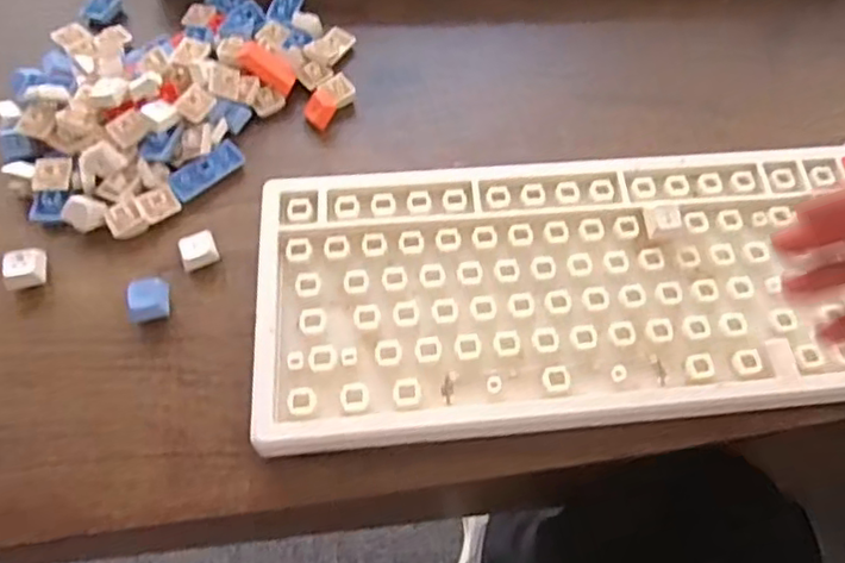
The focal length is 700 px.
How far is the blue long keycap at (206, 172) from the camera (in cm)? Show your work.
Edge pixels: (172, 192), (240, 150)
True size: about 4.6 cm
Apparent size = sqrt((240 - 172)^2 + (192 - 150)^2) = 80 px
Distance = focal length * true size / apparent size = 700 * 4.6 / 80 = 40.2 cm
